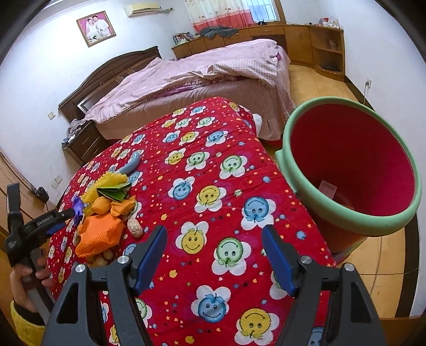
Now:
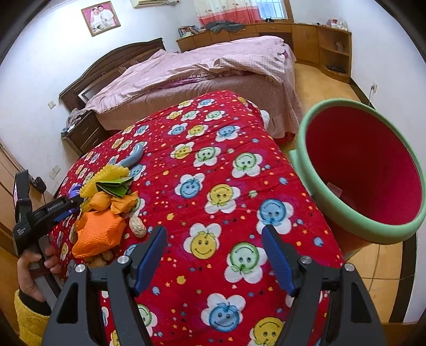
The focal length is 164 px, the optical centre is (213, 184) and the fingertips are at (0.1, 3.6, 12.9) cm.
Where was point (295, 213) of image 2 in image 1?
[278, 208]
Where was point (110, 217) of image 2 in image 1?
[110, 220]
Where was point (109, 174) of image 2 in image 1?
[108, 181]
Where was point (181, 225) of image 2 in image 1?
[173, 224]
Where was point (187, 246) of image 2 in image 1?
[178, 243]
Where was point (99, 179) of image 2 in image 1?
[99, 185]
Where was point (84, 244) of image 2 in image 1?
[86, 244]
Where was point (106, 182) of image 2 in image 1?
[106, 187]
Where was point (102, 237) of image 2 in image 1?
[102, 237]
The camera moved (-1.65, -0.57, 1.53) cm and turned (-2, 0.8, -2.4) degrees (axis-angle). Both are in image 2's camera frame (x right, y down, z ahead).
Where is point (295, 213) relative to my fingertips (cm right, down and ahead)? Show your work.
Match in image 1: (278, 208)
Lens distortion: too large to triangulate
Estimated depth ≈ 14.2 cm
Right of the camera ≈ 7.9 cm
Down from the camera ≈ 2.7 cm
From the fingertips = (right, down, depth) − fingertips = (7.9, 2.7, 14.2) − (0.1, 3.6, 12.9) = (7.8, -0.9, 1.3) cm
Is that point where the fingertips would close? no
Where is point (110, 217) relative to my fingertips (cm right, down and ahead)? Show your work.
Match in image 1: (110, 220)
Lens distortion: too large to triangulate
Estimated depth ≈ 17.1 cm
Right of the camera ≈ -12.7 cm
Down from the camera ≈ 4.1 cm
From the fingertips = (right, down, depth) − fingertips = (-12.7, 4.1, 17.1) − (0.1, 3.6, 12.9) = (-12.8, 0.5, 4.2) cm
Is that point where the fingertips would close? no
